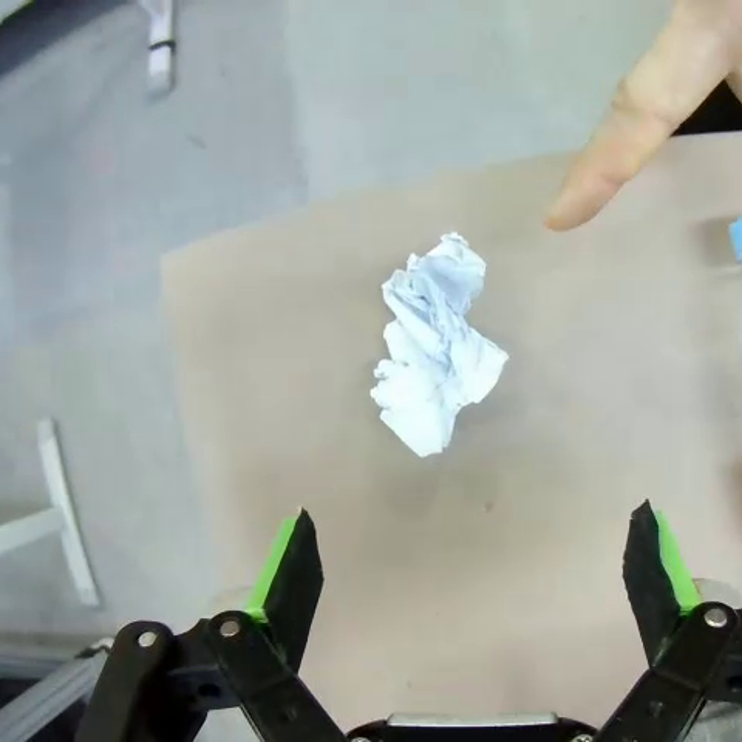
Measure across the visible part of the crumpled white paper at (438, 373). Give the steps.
True size ≈ 8.0 cm
Opposite edges: (429, 454), (455, 232)
Apparent size = √((455 - 429)² + (454 - 232)²) = 224 px
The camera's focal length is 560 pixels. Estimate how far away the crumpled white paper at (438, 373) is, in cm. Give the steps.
Depth = focal length × true size / apparent size = 560 × 8.0 / 224 = 20.0 cm
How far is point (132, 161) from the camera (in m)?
1.150
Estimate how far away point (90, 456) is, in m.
1.167
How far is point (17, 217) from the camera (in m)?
1.183
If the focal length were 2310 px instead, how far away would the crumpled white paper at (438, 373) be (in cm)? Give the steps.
Depth = focal length × true size / apparent size = 2310 × 8.0 / 224 = 82.5 cm
